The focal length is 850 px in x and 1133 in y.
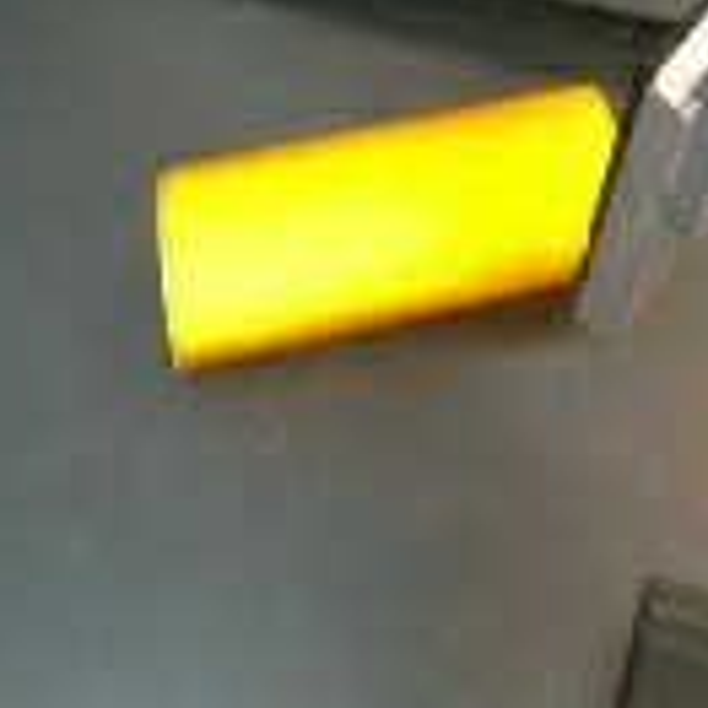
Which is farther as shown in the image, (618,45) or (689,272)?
(618,45)

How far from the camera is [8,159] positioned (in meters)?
0.212

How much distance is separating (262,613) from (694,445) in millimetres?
93

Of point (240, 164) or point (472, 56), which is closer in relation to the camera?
point (240, 164)

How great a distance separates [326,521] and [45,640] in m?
0.057

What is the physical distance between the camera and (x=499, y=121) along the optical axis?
18.2cm

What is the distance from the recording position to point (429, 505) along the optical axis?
0.176m

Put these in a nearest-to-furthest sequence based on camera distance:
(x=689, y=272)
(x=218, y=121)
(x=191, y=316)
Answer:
(x=191, y=316) → (x=689, y=272) → (x=218, y=121)

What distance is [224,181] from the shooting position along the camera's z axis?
0.583 feet

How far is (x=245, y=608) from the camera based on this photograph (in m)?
0.170

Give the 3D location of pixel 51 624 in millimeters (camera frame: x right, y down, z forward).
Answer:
(-59, 39, 169)

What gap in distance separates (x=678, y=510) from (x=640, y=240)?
0.069 meters

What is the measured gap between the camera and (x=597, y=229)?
127 millimetres

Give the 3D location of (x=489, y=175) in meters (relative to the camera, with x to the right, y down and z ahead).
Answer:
(0.029, -0.028, 0.177)

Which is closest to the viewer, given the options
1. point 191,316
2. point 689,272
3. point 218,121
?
point 191,316

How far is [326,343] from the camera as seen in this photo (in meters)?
0.190

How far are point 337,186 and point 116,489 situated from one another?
0.066 m

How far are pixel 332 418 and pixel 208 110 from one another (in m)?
0.074

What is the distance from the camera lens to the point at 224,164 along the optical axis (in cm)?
18.2

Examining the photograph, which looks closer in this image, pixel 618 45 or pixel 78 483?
pixel 78 483

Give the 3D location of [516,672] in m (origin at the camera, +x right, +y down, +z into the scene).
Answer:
(0.030, 0.045, 0.163)

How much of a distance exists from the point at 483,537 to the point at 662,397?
46 mm

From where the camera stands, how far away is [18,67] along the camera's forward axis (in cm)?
22.4
